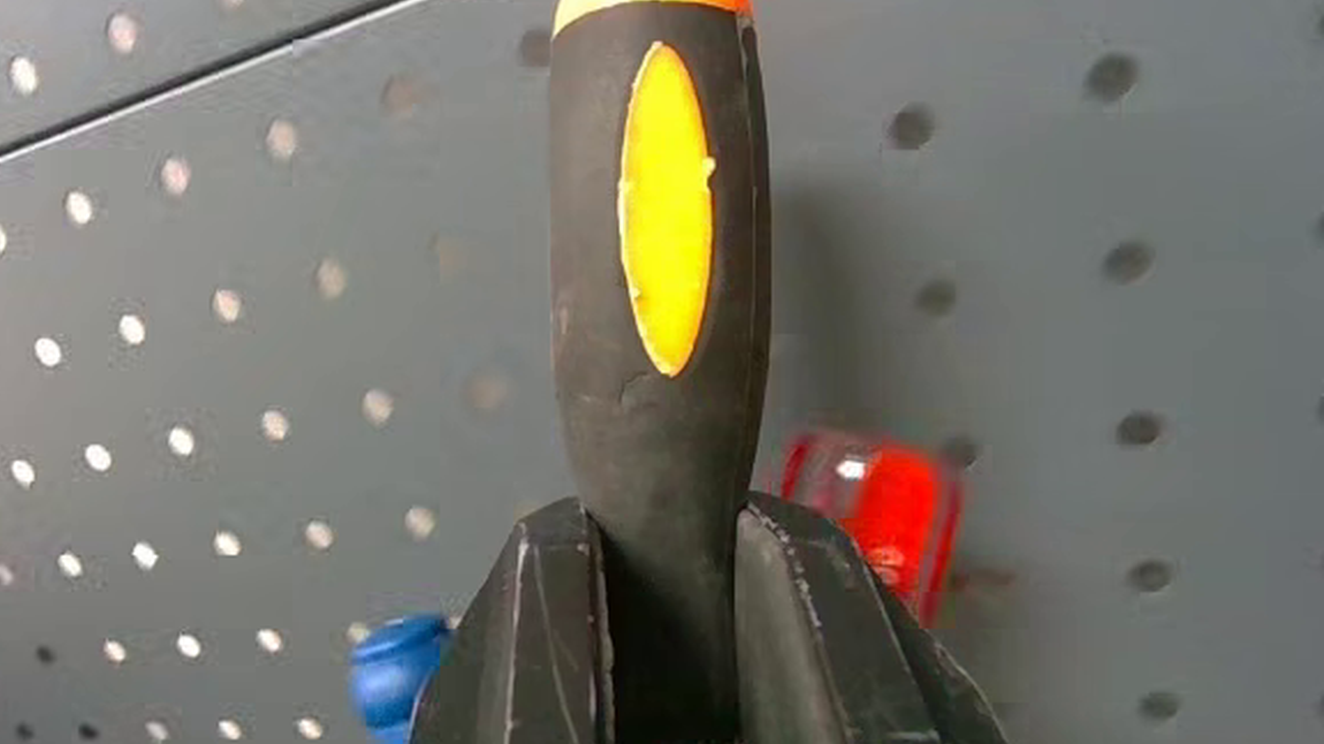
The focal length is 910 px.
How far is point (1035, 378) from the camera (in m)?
0.131
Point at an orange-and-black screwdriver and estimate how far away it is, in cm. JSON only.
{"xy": [662, 226], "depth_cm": 8.5}
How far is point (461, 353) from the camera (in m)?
0.159
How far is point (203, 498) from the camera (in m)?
0.191
